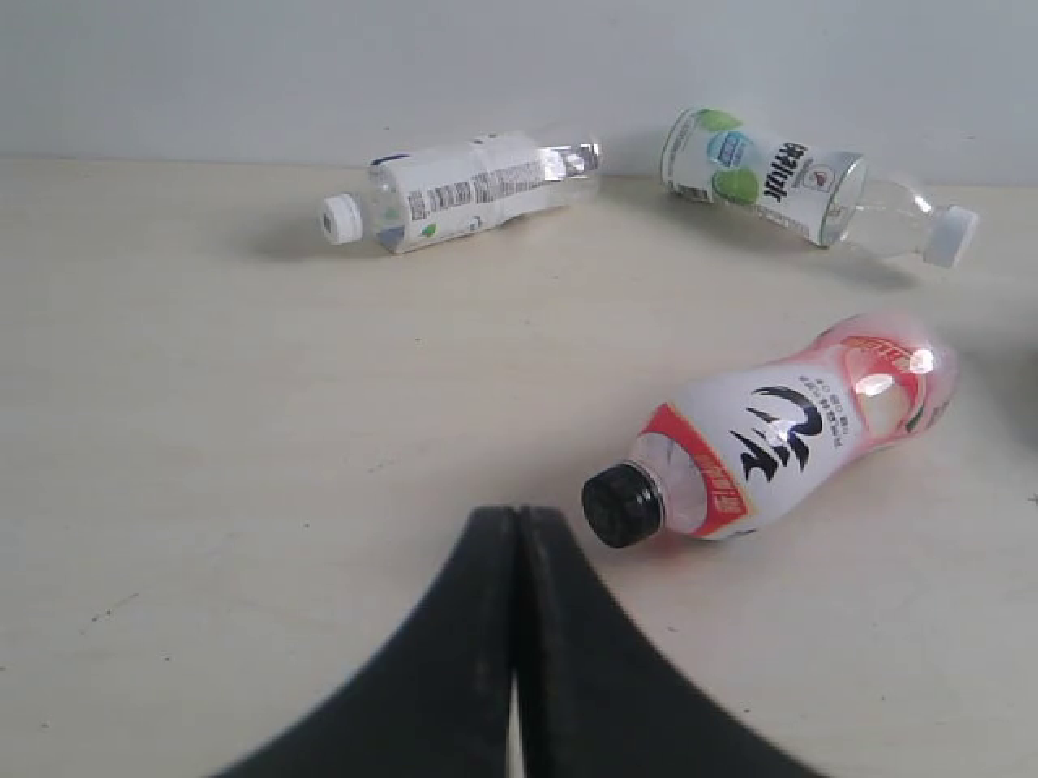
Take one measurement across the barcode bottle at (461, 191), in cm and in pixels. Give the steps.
Actual size: about 6.1 cm
Edges: (450, 144), (472, 232)
Size in the image = sqrt((472 - 450)^2 + (232 - 144)^2) = 91 px
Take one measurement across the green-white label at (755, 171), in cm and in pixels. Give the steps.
Actual size: about 14.7 cm
Edges: (667, 142), (853, 204)
Size in the image = sqrt((853 - 667)^2 + (204 - 142)^2) = 196 px
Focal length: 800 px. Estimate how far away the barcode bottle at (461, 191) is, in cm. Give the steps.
Depth = focal length * actual size / size in the image = 800 * 6.1 / 91 = 53.6 cm
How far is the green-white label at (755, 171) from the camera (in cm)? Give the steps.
Depth = focal length * actual size / size in the image = 800 * 14.7 / 196 = 60.0 cm
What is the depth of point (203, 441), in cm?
38.7
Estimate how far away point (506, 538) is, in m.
0.103
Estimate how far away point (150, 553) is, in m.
0.332
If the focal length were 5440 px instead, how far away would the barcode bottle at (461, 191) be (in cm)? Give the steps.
Depth = focal length * actual size / size in the image = 5440 * 6.1 / 91 = 364.7 cm
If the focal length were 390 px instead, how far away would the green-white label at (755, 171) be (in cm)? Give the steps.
Depth = focal length * actual size / size in the image = 390 * 14.7 / 196 = 29.2 cm
